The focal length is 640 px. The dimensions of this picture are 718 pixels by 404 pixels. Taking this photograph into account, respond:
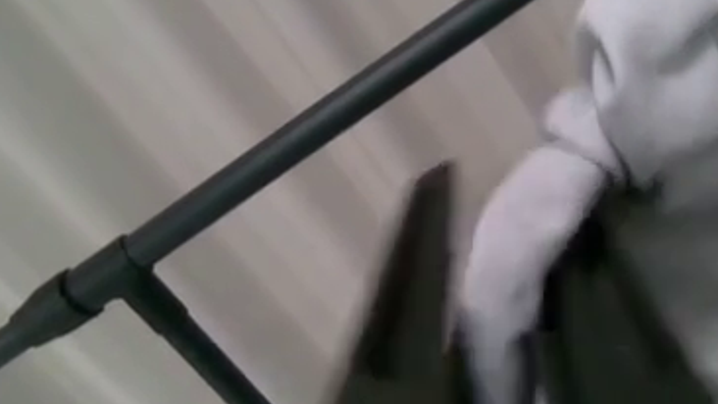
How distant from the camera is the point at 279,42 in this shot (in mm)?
972

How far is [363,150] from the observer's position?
3.397 feet

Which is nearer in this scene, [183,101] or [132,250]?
[132,250]

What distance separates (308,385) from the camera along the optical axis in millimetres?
1146

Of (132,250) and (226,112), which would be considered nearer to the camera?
(132,250)

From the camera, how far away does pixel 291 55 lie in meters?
0.979

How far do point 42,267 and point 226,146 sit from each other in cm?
34.3

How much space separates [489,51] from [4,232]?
0.793 metres

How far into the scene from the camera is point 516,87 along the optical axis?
1.007m

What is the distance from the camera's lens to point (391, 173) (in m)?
1.048

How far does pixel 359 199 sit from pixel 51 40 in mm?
503

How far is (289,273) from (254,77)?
0.330 metres

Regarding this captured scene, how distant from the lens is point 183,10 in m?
0.955

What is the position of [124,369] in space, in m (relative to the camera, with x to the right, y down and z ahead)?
(-0.392, 0.285, 1.133)

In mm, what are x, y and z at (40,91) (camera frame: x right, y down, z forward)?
(-456, -161, 976)

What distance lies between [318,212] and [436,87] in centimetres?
28.1

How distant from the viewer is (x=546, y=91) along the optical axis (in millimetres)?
1003

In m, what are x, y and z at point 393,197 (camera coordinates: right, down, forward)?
(0.060, -0.008, 1.057)

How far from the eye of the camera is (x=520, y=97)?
1.011 m

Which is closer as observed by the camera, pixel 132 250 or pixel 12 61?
pixel 132 250

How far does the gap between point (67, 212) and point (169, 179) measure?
0.160 meters
